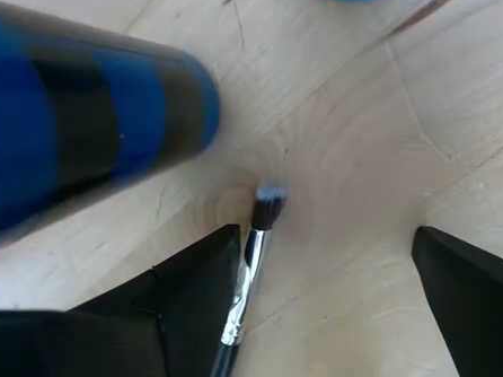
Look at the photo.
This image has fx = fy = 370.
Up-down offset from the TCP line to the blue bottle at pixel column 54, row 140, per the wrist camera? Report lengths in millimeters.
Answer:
You need 44 mm up.
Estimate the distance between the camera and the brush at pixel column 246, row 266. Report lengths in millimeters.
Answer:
Around 110 mm.
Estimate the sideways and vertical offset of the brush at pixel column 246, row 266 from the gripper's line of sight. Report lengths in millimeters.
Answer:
It needs 25 mm to the left and 7 mm down.
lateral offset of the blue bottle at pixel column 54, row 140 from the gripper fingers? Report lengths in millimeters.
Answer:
It comes to 40 mm to the left.
